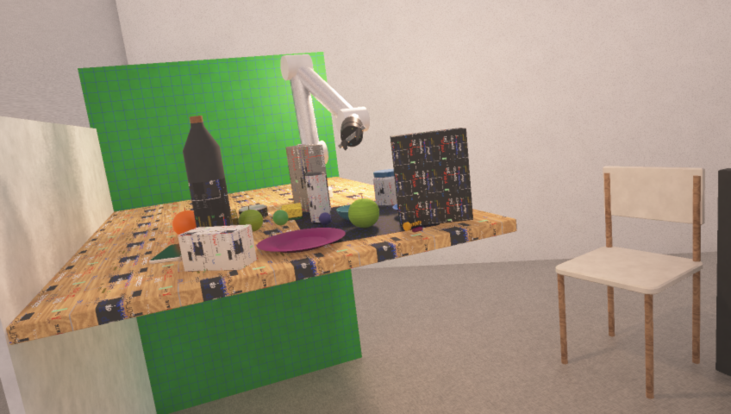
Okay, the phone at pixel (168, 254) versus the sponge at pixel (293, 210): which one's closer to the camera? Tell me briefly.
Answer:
Looks like the phone.
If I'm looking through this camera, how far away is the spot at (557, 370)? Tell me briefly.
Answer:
It's about 2.19 metres away.
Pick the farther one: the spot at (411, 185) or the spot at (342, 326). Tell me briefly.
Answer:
The spot at (342, 326) is more distant.
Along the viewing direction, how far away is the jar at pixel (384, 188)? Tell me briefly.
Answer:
It's about 1.40 metres away.
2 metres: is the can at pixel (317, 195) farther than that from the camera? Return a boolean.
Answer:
false
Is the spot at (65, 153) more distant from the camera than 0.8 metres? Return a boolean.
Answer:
true
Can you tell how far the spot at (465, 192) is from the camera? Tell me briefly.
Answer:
It's about 1.12 metres away.
